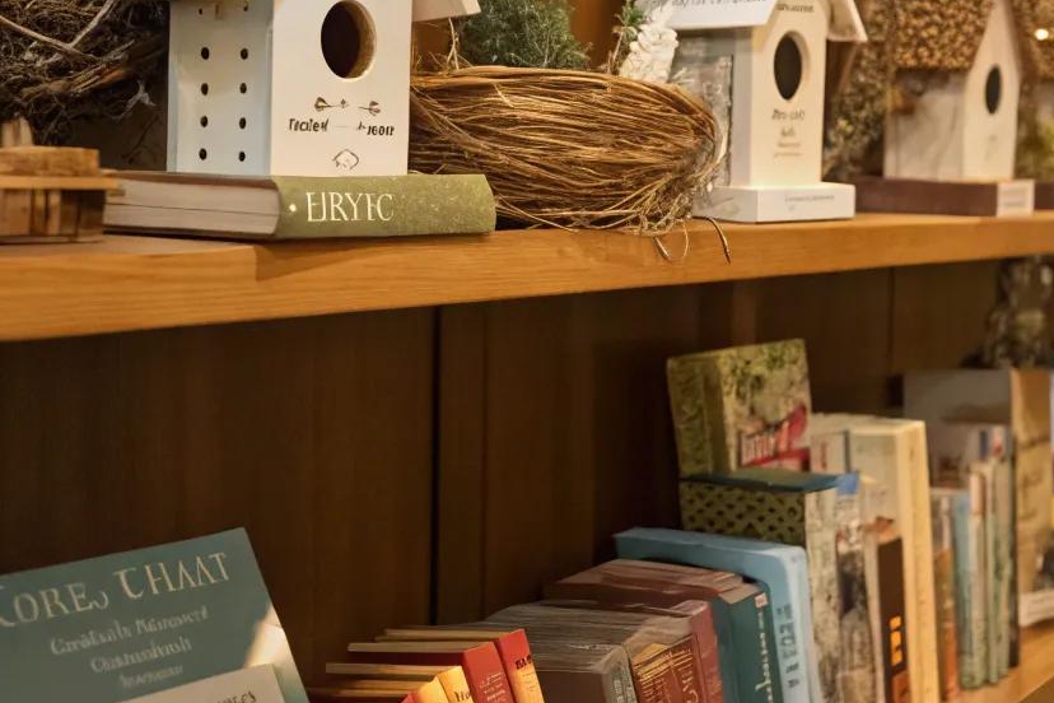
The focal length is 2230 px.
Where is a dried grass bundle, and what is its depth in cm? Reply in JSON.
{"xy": [569, 144], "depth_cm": 137.0}
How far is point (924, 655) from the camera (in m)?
1.834
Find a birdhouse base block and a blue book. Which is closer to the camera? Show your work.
Birdhouse base block: pixel (942, 196), depth ≈ 199.2 cm
Blue book: pixel (786, 623), depth ≈ 160.9 cm
Depths: 160.9 < 199.2
Closer: blue book
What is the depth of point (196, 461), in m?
1.422
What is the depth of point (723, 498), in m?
1.706
